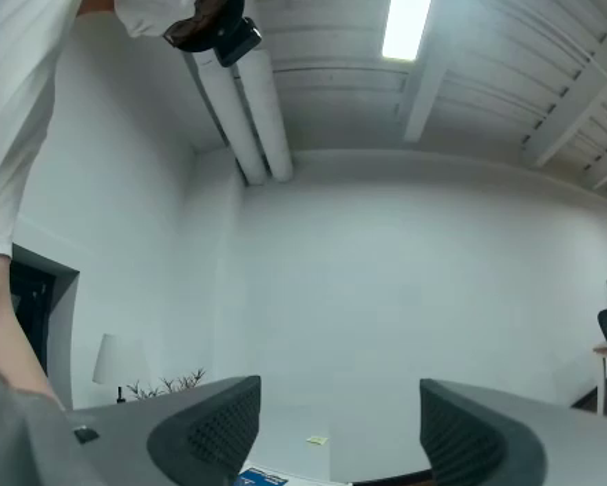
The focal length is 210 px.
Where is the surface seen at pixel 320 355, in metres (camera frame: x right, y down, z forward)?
(0.086, 0.674, 1.123)

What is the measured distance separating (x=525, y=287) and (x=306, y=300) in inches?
67.12

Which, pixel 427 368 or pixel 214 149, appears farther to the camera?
pixel 214 149

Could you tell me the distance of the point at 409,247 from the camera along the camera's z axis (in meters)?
1.321

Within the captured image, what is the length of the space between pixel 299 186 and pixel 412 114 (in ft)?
3.475

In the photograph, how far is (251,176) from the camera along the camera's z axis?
1731 mm

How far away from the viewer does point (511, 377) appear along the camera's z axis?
2.608 ft

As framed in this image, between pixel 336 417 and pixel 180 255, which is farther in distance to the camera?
pixel 180 255

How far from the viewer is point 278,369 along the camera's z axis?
113.2cm

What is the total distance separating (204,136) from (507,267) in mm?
2617

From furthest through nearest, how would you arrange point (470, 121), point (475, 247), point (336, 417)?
point (470, 121)
point (475, 247)
point (336, 417)

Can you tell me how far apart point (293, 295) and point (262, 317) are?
0.834ft

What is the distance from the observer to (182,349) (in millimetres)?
1078

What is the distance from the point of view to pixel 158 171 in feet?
4.250

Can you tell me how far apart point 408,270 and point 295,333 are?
848mm

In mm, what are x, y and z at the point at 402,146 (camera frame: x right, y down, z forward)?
(812, -855, 1616)

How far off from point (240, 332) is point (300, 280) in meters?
0.533

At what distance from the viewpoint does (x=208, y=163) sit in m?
1.682

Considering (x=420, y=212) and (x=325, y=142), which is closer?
(x=420, y=212)

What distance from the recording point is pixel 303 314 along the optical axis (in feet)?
4.105

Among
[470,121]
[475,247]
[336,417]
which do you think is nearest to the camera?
[336,417]

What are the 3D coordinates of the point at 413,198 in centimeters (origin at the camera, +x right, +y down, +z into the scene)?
(83.7, -36.7, 148.0)

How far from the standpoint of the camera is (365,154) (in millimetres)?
1690
